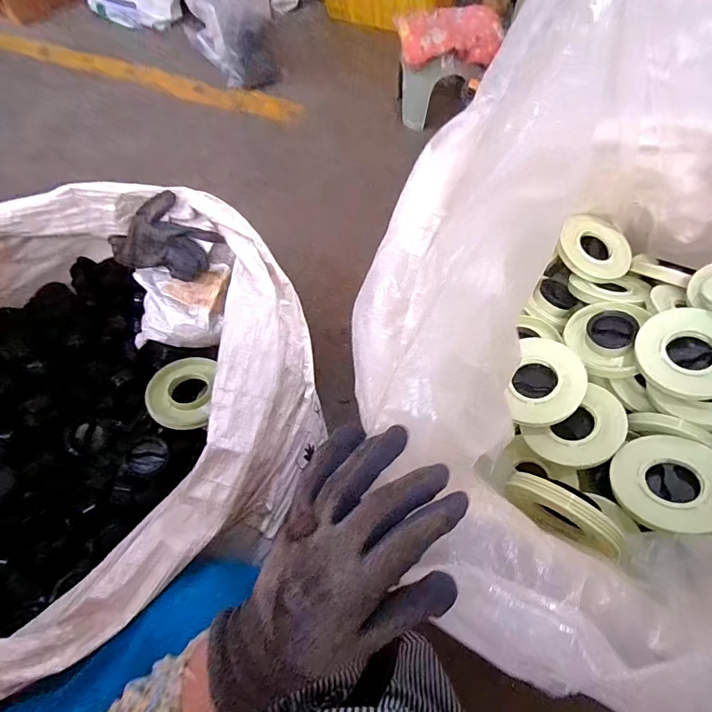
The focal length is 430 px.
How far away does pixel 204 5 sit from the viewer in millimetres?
2058

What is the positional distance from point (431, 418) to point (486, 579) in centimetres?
10.6

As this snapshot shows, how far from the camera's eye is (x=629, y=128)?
541 mm

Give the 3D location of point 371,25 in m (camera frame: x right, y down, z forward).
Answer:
(0.099, -1.522, 2.186)

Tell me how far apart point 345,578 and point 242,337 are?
1.504 feet

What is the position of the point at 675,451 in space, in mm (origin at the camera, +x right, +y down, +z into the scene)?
(394, 119, 476)

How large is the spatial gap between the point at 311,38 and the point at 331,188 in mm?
975

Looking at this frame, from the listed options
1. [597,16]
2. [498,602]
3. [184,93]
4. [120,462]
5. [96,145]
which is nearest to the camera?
[498,602]

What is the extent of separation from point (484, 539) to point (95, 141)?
1.95m

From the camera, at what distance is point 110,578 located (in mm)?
518

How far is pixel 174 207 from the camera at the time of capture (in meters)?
0.75

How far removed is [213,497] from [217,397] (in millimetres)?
128

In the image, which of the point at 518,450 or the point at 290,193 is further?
the point at 290,193

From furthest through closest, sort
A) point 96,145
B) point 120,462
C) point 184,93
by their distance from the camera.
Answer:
1. point 184,93
2. point 96,145
3. point 120,462

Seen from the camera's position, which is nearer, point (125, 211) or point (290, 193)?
point (125, 211)

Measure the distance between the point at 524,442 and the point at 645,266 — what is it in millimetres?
401

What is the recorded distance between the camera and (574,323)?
61.8 cm

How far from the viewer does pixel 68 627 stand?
0.50 m

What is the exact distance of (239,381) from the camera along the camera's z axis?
0.61 metres

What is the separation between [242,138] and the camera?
6.050 ft

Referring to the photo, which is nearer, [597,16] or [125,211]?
[597,16]

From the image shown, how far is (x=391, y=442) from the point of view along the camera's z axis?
272mm

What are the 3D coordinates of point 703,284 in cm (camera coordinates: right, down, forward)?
(49.4, -9.9, 56.7)
